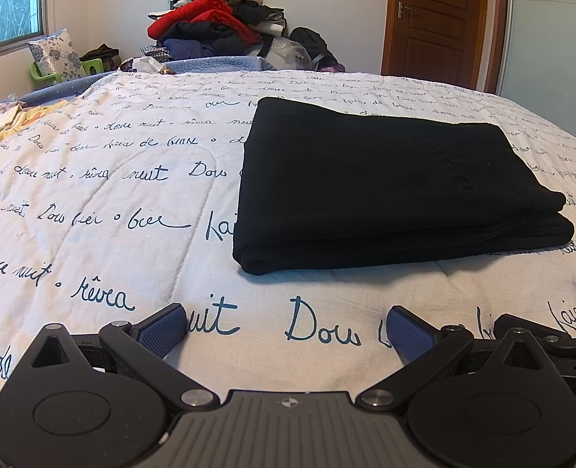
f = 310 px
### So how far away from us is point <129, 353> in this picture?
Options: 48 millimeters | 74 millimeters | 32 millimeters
74 millimeters

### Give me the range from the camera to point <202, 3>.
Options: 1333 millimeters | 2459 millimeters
1333 millimeters

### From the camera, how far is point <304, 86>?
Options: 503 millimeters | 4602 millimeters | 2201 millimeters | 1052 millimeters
503 millimeters

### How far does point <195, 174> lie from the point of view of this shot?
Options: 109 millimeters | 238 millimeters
238 millimeters

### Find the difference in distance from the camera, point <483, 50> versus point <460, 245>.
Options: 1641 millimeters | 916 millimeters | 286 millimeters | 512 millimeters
1641 millimeters

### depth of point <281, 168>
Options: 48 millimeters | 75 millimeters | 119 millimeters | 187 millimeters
187 millimeters

